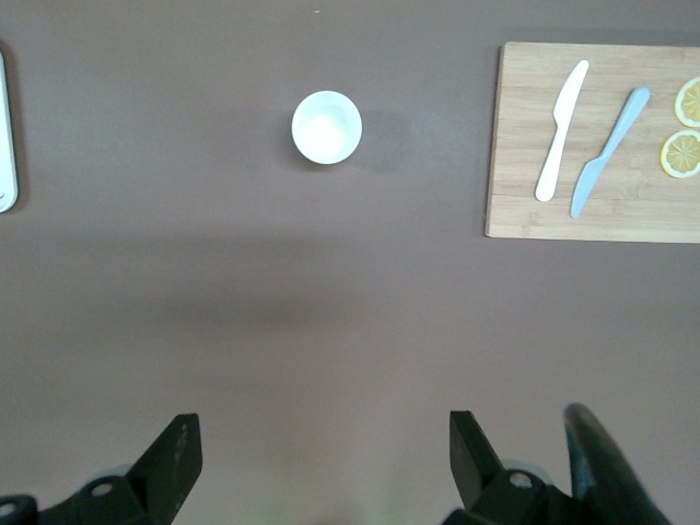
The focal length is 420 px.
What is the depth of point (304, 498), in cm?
63.9
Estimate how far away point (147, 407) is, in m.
0.609
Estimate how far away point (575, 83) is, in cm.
51.2
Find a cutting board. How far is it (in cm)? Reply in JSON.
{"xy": [638, 202], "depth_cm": 54.1}
